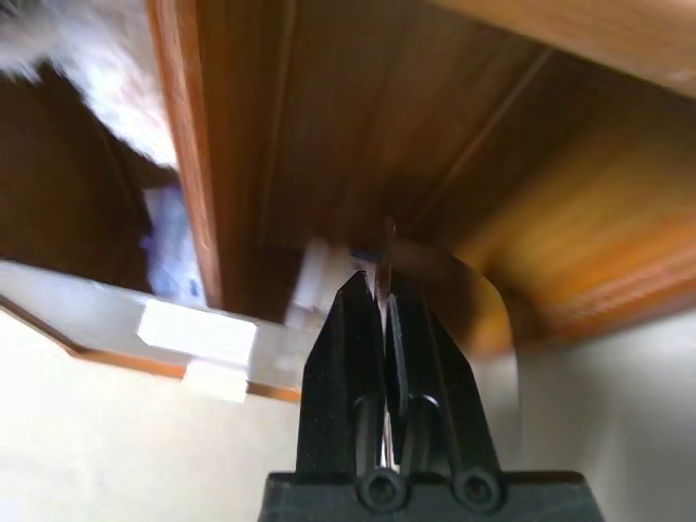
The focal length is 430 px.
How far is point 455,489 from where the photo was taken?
0.059m

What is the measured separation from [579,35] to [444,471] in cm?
8.1

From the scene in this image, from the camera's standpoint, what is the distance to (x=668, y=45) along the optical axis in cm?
7.7

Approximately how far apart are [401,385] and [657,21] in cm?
7.7

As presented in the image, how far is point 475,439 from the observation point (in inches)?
2.63

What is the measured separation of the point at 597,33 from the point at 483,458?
3.02 inches

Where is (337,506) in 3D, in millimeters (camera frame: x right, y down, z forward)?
(0, 35, 60)

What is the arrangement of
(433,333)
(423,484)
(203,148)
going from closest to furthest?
(423,484) → (433,333) → (203,148)

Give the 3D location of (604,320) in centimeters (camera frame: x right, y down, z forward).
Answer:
(10.5, 2.4, 17.0)

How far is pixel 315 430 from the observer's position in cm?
6.9

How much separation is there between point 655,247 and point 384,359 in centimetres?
12.6

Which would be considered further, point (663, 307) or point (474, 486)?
point (663, 307)

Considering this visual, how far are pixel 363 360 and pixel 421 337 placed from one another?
0.012 m

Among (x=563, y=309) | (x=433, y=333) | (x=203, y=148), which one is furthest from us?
(x=563, y=309)

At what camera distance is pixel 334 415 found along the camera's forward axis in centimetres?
6.9

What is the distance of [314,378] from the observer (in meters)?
0.077

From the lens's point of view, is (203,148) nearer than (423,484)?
No

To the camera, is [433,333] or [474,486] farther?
[433,333]

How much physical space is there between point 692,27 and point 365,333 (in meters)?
0.079

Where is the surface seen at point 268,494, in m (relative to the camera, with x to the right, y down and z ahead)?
(-0.010, 0.033, 0.060)

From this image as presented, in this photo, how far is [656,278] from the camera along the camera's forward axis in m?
0.150

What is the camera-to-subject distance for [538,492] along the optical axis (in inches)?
2.29

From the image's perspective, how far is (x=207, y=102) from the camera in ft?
0.411
